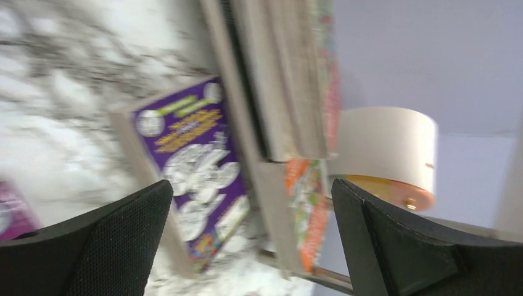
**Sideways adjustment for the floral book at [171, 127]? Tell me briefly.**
Looks like 3.1 inches left.

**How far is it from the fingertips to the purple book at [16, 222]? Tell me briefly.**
About 5.8 inches.

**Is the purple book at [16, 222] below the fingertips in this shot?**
Yes.

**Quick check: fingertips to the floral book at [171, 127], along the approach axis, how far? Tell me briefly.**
About 3.9 inches.

